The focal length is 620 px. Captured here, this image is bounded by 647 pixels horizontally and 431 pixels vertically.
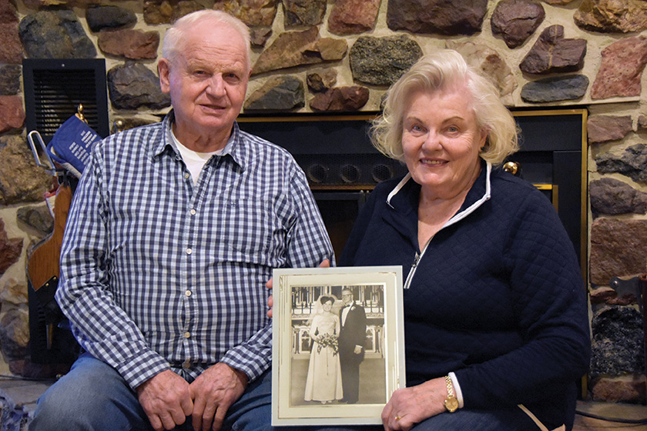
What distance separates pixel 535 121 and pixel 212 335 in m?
1.39

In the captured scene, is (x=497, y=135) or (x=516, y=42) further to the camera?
(x=516, y=42)

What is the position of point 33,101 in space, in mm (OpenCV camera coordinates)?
(-1135, -448, 2420)

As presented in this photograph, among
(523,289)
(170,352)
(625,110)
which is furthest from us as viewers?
(625,110)

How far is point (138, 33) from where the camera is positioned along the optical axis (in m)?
2.37

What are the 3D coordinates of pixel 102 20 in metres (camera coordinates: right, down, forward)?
(-0.85, -0.75, 2.38)

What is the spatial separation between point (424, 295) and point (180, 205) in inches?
25.4

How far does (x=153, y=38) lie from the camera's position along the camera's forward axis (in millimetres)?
2367

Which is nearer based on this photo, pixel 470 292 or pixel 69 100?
pixel 470 292

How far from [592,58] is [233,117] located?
1294 mm

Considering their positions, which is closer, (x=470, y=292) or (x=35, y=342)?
(x=470, y=292)

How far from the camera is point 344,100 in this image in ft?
7.53

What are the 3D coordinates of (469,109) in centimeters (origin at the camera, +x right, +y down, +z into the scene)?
(33, -24, 138)

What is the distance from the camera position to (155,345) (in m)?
1.50

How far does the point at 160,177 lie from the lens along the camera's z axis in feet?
5.17

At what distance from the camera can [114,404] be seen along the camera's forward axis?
4.54 ft

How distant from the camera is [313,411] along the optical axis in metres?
1.26

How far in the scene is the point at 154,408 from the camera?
1.39 m

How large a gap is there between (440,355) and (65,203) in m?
1.45

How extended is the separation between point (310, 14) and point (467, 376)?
1.54 meters

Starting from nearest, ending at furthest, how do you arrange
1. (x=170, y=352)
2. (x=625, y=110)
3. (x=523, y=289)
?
(x=523, y=289), (x=170, y=352), (x=625, y=110)

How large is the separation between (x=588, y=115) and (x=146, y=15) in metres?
1.68

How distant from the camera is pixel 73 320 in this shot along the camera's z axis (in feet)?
4.91
